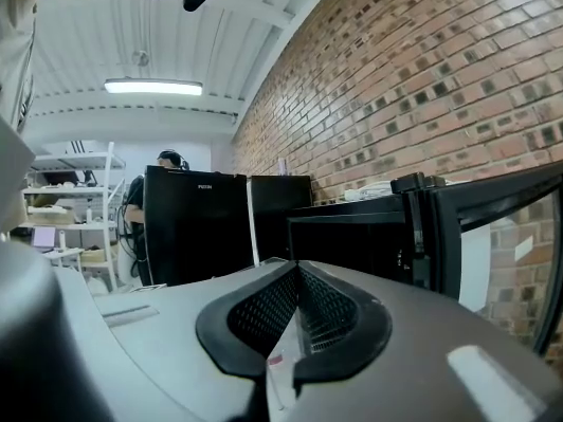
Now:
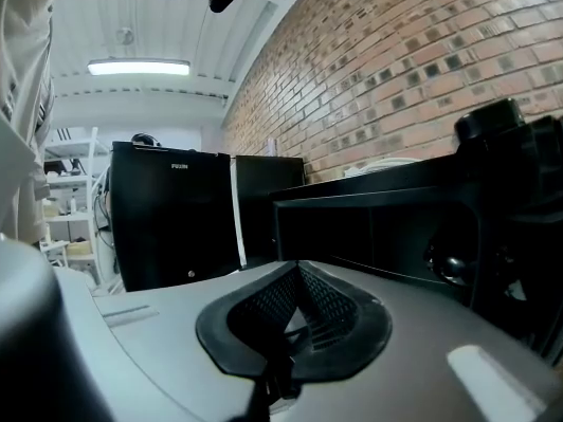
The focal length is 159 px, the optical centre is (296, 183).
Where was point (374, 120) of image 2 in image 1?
[371, 143]
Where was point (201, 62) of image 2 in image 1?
[212, 82]
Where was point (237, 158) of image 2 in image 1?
[252, 177]
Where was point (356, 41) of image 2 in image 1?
[354, 70]
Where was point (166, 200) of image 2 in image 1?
[194, 215]
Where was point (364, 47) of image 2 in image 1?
[362, 75]
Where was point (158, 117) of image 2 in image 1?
[171, 133]
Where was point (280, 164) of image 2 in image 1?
[291, 183]
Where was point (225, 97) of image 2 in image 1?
[235, 115]
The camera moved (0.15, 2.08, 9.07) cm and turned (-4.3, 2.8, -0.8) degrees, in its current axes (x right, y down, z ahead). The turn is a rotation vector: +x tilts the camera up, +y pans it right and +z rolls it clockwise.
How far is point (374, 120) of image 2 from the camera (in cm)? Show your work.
Same point in image 1: (371, 143)
Lens distortion: too large to triangulate
Estimated depth ≈ 51.4 cm
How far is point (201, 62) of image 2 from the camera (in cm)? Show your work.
Same point in image 1: (212, 82)
Lens distortion: too large to triangulate
Estimated depth ≈ 174.2 cm
